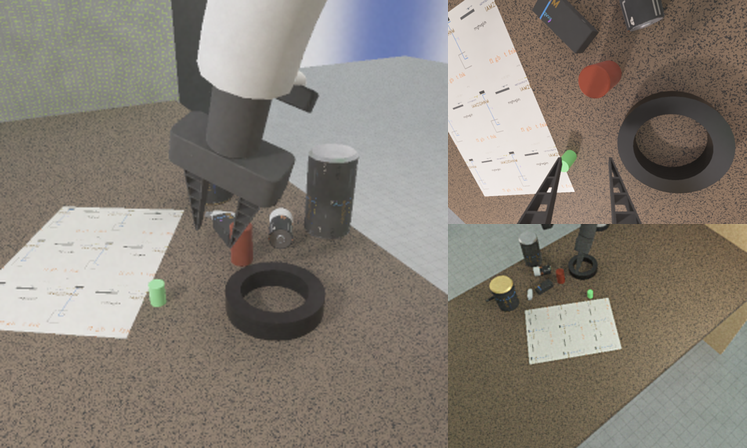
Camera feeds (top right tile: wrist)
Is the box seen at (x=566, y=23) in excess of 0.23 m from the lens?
no
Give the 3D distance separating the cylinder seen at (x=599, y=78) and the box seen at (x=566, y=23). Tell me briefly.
Straight line: 0.072 m.
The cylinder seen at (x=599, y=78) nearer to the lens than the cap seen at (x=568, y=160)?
yes
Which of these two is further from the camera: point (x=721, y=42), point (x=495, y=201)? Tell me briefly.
That's point (x=495, y=201).
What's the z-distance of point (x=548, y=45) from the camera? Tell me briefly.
Depth: 0.214 m.
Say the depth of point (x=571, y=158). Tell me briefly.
It's about 0.242 m away.
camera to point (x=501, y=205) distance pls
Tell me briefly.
The camera is 0.353 m from point (x=501, y=205).
